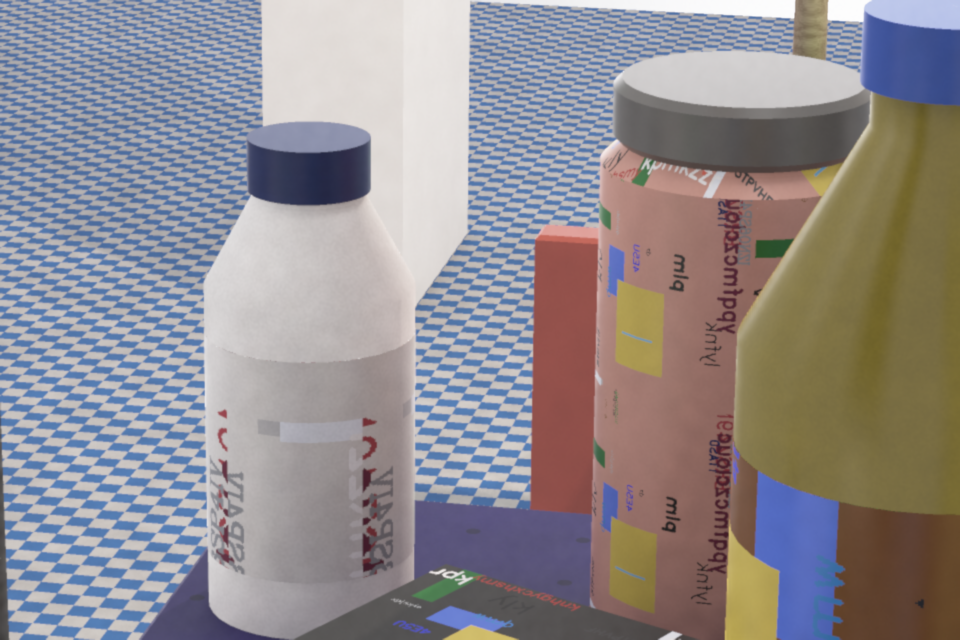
Q1. Depth to the point at 249,111, please. A rough figure will do.
A1. 452 centimeters

Q2. Is distance camera to the bottle at 308,390 smaller than 31 centimeters?
A2. No

Q3. Which is closest to the camera between the point at 822,547 and the point at 715,465?
A3. The point at 822,547

Q4. What's the depth of the point at 381,269 in this frame? A rough figure will do.
A4. 75 centimeters

